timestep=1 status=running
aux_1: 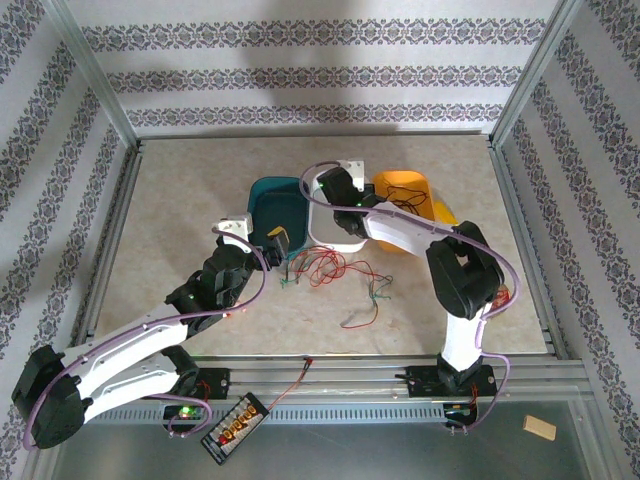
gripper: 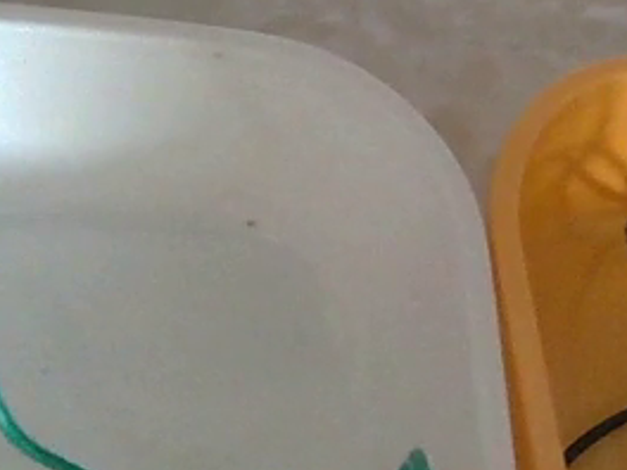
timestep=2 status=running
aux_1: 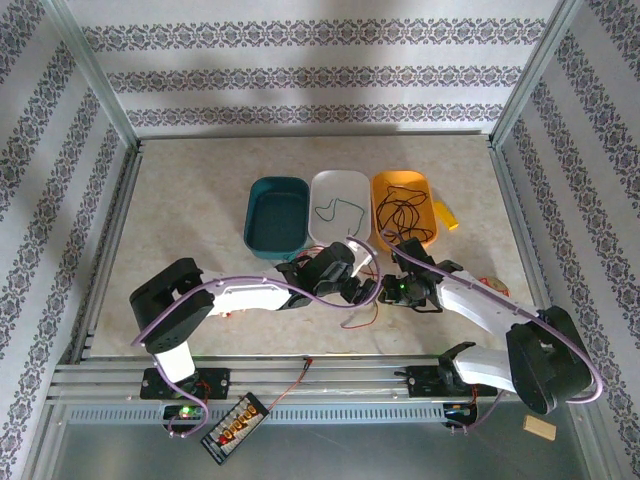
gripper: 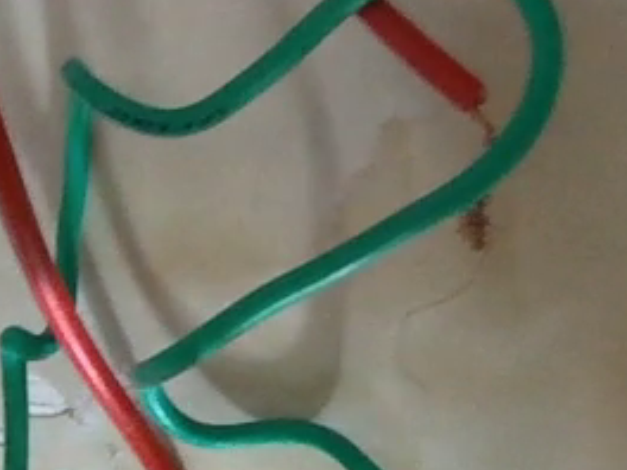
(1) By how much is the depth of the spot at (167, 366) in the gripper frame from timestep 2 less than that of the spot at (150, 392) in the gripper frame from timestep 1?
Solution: 11.0 centimeters
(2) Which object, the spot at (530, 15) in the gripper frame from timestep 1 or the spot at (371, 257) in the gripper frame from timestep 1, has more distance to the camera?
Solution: the spot at (530, 15) in the gripper frame from timestep 1
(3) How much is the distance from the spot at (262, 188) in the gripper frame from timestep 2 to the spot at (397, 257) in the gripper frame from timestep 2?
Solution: 1.7 centimeters
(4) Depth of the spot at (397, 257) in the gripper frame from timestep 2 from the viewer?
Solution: 10.1 centimeters
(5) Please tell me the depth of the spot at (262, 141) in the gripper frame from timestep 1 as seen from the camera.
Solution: 21.5 centimeters
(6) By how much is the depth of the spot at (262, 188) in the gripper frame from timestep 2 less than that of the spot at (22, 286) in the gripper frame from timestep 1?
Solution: 12.4 centimeters
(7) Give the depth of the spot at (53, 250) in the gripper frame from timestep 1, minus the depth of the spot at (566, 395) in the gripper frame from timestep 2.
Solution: 13.5 centimeters
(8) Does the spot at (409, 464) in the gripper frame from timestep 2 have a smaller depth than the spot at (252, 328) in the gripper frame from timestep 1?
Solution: yes
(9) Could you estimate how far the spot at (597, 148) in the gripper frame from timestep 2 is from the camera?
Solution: 9.0 centimeters
